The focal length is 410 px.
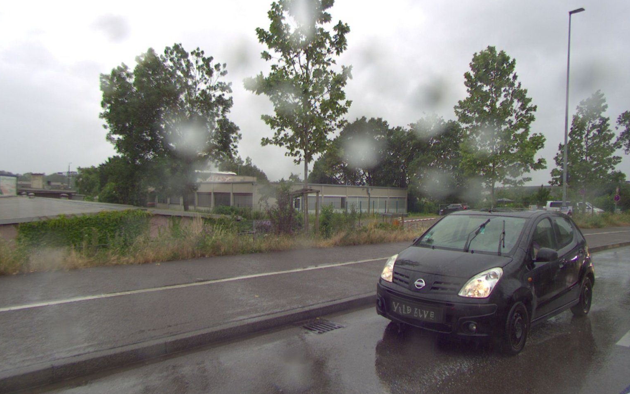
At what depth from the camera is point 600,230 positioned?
22.3m

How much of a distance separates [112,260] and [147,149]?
2677 cm

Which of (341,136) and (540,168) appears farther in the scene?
(341,136)

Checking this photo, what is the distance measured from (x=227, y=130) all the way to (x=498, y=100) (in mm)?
23119

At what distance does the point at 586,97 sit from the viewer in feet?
92.2

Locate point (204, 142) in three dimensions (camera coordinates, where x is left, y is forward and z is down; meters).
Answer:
(9.69, 35.26, -4.58)

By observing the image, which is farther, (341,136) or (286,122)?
(341,136)

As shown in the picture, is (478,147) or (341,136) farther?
(341,136)

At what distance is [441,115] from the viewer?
66728 mm

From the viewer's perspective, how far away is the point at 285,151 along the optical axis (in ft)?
43.5

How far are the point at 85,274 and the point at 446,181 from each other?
195 feet

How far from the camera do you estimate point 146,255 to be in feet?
26.3

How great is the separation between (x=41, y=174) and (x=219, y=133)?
35399mm

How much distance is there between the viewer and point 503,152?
19681 millimetres

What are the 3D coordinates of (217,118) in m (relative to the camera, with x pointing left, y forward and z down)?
(9.24, 38.05, -7.11)

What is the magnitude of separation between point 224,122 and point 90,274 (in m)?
31.7

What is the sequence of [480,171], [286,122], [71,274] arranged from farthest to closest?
[480,171] > [286,122] > [71,274]

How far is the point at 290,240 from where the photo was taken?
35.8 ft

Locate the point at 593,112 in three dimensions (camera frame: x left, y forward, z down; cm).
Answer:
(-1825, 2790, -538)

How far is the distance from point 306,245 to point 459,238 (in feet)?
18.2

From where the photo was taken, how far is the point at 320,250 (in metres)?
10.5

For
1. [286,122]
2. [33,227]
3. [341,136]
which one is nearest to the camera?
[286,122]

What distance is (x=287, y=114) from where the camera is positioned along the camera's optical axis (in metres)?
11.4
